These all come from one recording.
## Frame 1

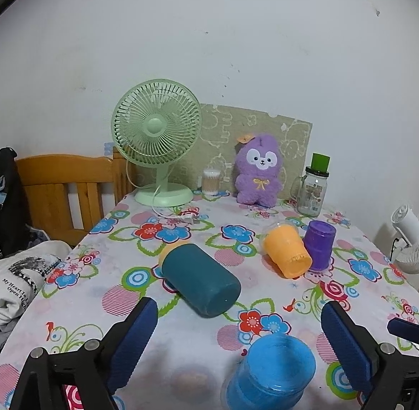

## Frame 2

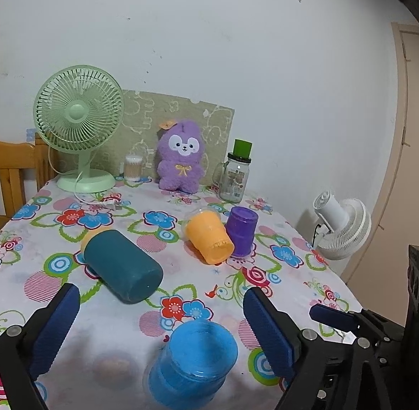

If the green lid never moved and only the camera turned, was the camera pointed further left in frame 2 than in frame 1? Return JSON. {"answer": "no"}
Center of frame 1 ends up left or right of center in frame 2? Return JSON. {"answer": "left"}
